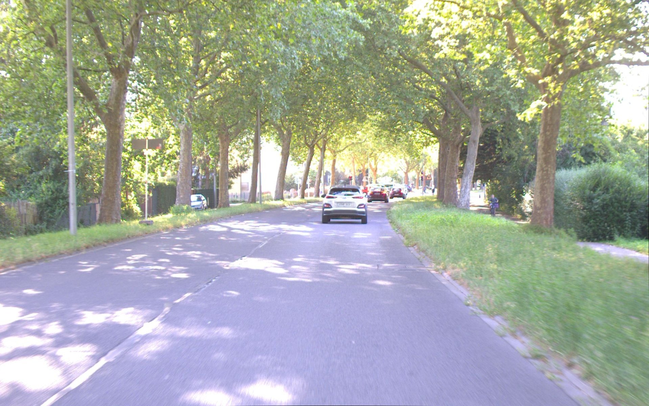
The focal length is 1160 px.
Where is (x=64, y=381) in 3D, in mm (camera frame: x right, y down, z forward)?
(-1967, 1379, 8825)

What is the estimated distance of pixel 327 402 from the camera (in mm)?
7990

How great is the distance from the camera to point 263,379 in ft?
29.6

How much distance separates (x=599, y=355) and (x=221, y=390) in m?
2.87

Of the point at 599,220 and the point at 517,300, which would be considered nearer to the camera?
the point at 517,300

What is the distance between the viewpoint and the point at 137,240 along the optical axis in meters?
29.9

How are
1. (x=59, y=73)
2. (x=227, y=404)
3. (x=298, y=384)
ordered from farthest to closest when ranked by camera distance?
1. (x=59, y=73)
2. (x=298, y=384)
3. (x=227, y=404)

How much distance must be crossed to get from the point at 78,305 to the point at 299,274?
5650 millimetres

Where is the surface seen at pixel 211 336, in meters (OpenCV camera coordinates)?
(-1.07, 1.32, 11.19)

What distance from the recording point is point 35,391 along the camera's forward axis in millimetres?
8376

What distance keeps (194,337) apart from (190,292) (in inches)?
187

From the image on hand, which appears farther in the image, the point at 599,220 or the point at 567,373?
the point at 599,220

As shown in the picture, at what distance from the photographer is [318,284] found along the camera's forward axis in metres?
17.4

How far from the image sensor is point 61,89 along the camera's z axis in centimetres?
4160

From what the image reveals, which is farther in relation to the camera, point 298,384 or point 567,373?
point 567,373

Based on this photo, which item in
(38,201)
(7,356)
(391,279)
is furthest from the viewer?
(38,201)

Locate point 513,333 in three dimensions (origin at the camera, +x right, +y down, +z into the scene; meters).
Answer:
(1.94, 1.35, 11.75)

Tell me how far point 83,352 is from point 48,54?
110ft

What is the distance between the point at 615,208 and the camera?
4842cm

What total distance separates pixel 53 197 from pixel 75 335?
43945 mm

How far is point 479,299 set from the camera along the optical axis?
1492 centimetres

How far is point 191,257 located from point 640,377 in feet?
54.4

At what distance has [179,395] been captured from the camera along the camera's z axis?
8.33m
